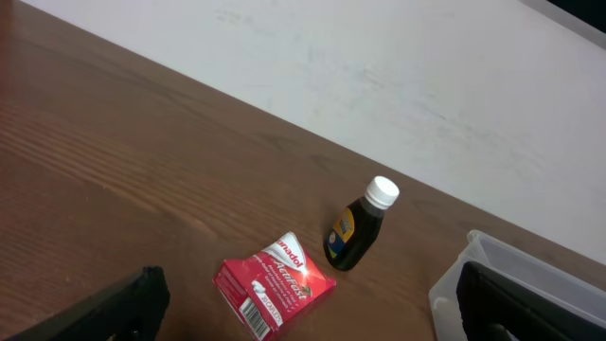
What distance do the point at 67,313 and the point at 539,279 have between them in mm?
421

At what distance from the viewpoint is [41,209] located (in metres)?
0.259

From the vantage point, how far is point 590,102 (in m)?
0.541

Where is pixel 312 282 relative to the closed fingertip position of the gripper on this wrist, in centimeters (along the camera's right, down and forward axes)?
(0.8, 6.5, 17.9)

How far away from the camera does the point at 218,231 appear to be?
321 mm

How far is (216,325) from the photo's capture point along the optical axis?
0.244m

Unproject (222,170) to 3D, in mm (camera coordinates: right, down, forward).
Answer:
(-108, -1, 404)

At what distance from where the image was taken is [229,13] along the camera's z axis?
0.527 metres

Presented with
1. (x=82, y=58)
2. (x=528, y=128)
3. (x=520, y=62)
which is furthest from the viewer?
(x=528, y=128)

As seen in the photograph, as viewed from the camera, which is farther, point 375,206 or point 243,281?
point 375,206

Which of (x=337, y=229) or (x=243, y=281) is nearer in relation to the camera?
(x=243, y=281)

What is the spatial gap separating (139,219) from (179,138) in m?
0.157

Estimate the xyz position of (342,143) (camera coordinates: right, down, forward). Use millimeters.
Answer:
(75, -57, 625)

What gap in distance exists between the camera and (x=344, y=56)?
1.777 feet

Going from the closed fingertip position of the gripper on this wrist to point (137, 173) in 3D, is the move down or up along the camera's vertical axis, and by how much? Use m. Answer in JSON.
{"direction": "up", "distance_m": 0.031}

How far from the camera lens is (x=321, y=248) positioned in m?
0.365

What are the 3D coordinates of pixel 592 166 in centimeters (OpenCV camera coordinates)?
(56.4, -1.0, 59.8)

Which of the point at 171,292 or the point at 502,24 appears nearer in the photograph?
the point at 171,292

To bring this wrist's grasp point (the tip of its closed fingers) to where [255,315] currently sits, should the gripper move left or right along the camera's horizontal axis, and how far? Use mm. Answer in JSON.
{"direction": "left", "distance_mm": 39}

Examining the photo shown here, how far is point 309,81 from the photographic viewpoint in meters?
0.570

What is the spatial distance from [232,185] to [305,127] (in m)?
0.266

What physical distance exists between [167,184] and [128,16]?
38.9 cm

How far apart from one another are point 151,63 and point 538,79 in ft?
2.274

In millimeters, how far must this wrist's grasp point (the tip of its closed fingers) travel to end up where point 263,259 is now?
180

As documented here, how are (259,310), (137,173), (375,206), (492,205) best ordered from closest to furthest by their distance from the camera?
(259,310) < (375,206) < (137,173) < (492,205)

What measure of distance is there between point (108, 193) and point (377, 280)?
0.305m

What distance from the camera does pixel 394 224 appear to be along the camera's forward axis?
1.566ft
